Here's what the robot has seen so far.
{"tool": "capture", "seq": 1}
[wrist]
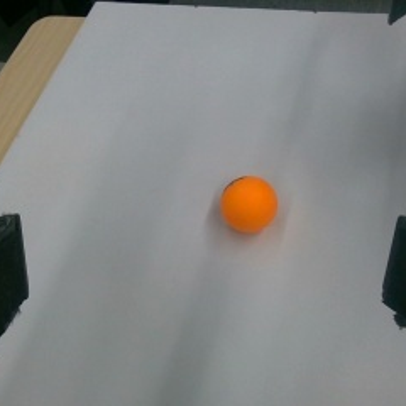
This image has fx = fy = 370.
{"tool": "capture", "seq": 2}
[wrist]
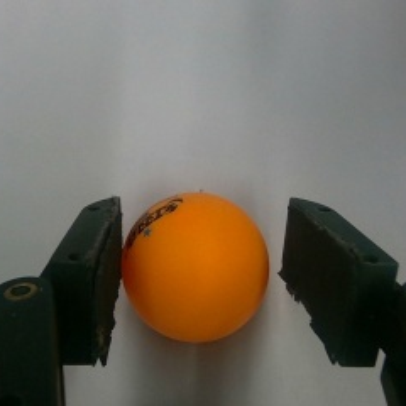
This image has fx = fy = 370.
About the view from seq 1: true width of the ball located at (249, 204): 39 mm
